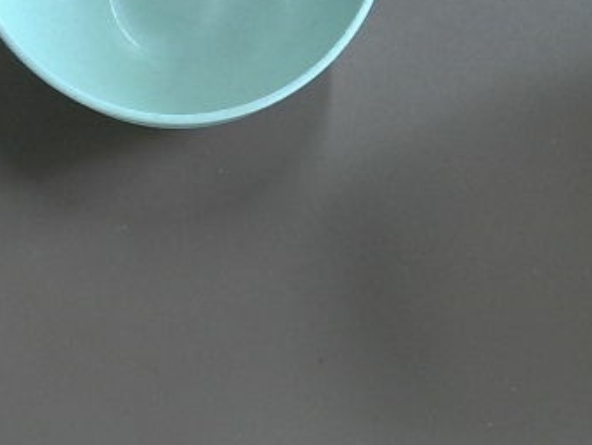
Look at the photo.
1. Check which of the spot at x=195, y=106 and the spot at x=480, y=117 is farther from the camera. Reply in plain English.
The spot at x=480, y=117 is more distant.
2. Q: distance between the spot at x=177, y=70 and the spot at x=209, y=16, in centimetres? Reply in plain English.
About 2.4 cm, straight-line.
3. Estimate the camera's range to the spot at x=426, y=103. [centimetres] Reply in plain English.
Somewhere near 31.5 cm.
